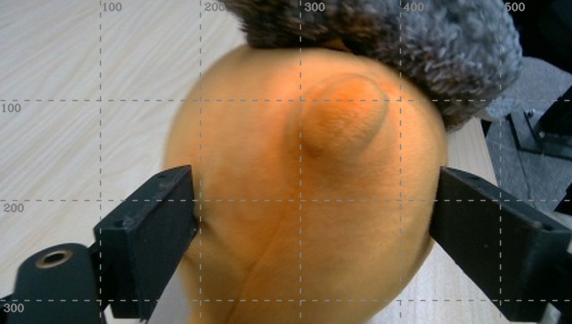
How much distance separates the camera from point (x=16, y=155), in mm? roughly 201 millimeters
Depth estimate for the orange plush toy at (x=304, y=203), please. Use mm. roughly 76 millimeters
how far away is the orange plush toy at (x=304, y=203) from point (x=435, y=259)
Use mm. roughly 116 millimeters
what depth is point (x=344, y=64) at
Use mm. roughly 86 millimeters
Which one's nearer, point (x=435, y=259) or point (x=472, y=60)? point (x=472, y=60)
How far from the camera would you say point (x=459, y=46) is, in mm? roughly 91 millimeters
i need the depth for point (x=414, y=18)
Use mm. roughly 87 millimeters
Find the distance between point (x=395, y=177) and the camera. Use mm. roughly 77 millimeters
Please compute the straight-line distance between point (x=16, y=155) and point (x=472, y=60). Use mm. roughly 270 millimeters
